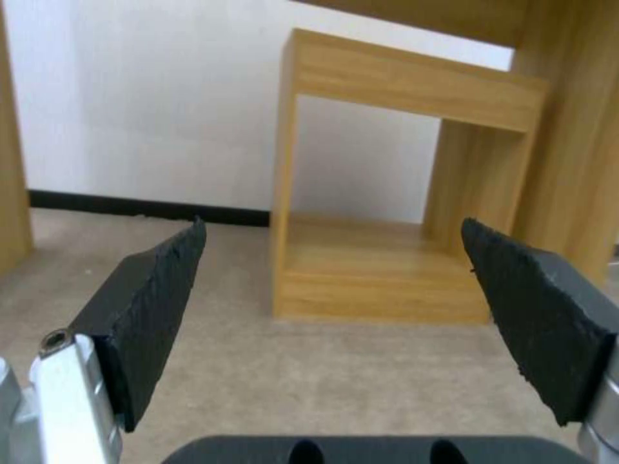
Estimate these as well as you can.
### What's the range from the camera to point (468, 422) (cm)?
Approximately 59.2cm.

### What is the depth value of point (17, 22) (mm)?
Its depth is about 995mm.

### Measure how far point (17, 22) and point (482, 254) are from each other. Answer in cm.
Around 141.2cm, point to point.

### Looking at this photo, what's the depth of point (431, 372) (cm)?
Estimated at 69.3cm.

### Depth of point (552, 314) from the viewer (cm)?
Estimated at 8.4cm.

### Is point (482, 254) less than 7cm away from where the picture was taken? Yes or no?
no

